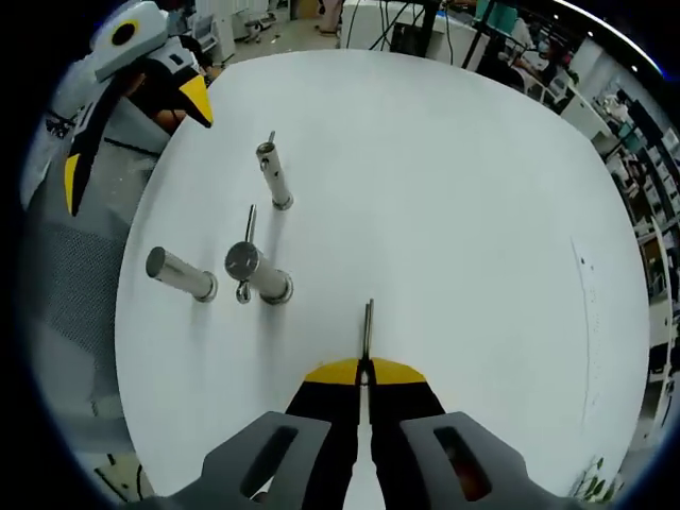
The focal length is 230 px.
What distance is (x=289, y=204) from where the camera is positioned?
18.0 centimetres

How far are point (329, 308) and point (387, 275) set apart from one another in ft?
0.161

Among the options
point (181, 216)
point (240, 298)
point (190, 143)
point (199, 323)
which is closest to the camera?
point (240, 298)

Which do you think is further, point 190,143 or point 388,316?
point 190,143

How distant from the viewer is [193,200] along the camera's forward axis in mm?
180

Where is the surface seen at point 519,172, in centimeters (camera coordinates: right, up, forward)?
(22.0, 11.7, 22.6)

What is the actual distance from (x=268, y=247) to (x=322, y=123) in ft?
0.512

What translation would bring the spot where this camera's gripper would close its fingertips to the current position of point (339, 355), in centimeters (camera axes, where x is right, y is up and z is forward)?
(-1.4, -0.4, 2.2)

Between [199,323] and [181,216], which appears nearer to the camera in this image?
[199,323]

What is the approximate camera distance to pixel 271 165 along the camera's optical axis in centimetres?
13.0

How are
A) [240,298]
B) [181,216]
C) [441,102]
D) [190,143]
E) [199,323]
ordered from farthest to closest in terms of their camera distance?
1. [441,102]
2. [190,143]
3. [181,216]
4. [199,323]
5. [240,298]

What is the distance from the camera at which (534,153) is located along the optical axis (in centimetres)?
25.1

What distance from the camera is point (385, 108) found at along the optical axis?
0.782 ft

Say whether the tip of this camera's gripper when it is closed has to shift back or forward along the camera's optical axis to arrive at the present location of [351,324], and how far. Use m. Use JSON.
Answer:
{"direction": "forward", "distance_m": 0.029}

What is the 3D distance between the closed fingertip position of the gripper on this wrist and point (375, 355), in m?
0.026

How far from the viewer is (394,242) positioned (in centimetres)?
17.8

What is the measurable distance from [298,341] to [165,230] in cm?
17.6

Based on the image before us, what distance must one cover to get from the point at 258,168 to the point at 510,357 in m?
0.294

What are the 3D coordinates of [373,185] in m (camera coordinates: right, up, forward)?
(0.017, 0.067, 0.194)

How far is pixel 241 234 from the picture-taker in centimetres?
17.1

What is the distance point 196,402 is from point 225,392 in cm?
3.5

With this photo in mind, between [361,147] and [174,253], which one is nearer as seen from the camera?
[174,253]

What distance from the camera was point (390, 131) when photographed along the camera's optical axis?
0.223m

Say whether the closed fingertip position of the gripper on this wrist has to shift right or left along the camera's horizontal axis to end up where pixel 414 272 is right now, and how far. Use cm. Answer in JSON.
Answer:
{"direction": "right", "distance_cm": 4.3}

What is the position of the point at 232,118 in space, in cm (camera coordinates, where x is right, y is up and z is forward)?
(-16.2, 18.8, 22.4)

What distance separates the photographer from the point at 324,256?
17.0 centimetres

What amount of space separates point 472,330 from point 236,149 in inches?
11.47
